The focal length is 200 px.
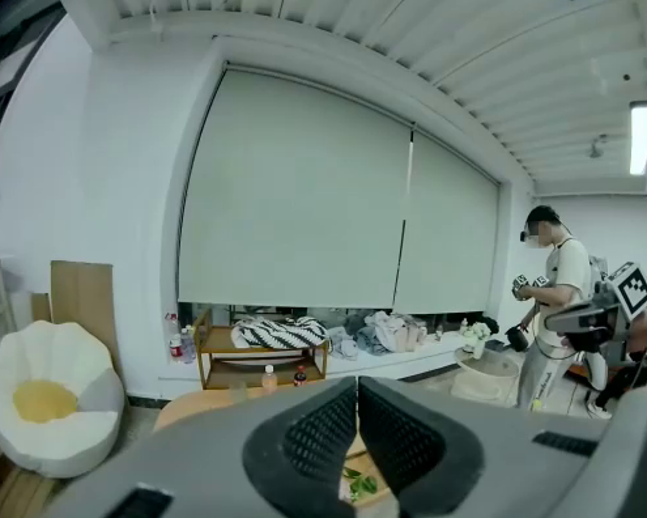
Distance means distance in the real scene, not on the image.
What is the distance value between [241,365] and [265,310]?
45.8 centimetres

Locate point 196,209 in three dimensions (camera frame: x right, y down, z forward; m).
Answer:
(-0.850, -0.338, 1.249)

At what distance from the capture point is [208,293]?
4.222 ft

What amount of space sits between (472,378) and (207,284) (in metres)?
2.333

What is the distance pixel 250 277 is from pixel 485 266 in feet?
9.041

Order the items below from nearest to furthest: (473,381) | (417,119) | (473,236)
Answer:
1. (473,381)
2. (417,119)
3. (473,236)

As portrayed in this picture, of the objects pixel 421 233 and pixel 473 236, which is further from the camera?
pixel 473 236

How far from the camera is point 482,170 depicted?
6.547 feet

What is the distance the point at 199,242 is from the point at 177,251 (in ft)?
0.531

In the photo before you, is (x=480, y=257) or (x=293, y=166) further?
(x=480, y=257)

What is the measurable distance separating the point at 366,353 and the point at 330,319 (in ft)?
1.448

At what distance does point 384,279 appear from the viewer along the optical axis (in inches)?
65.30

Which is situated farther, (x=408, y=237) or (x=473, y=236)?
(x=473, y=236)

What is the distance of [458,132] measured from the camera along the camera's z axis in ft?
5.237

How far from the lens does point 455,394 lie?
1222 millimetres

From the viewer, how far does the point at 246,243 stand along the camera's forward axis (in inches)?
53.03

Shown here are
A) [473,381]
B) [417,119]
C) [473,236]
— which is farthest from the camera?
[473,236]

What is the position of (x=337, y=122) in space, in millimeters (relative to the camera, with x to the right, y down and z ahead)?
(83, -1115, 1472)

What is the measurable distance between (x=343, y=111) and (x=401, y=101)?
0.542 m

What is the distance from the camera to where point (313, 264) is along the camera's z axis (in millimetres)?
1478

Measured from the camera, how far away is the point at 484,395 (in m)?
1.037

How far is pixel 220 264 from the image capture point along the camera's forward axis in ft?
4.284

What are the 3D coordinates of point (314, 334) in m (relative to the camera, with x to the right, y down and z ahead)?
(-0.055, 0.394, 0.999)
